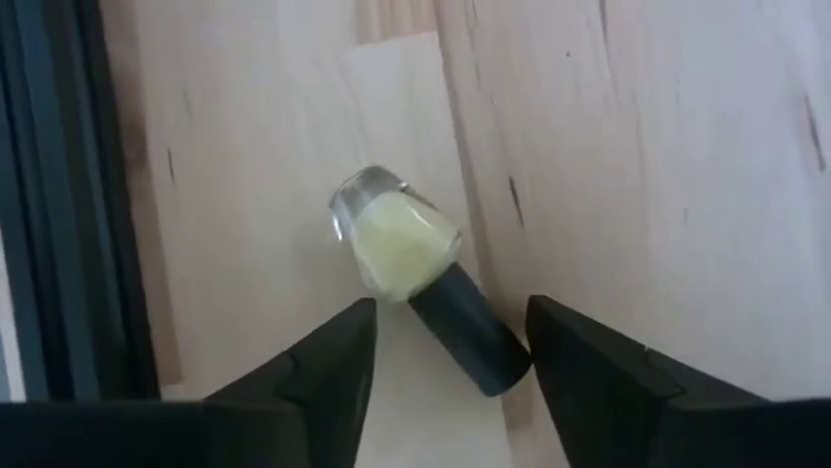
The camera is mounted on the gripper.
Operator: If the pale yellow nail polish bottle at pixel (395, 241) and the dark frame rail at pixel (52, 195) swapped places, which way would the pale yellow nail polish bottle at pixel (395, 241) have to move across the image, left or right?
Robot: Left.
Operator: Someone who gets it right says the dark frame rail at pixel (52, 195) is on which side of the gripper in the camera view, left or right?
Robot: Left.
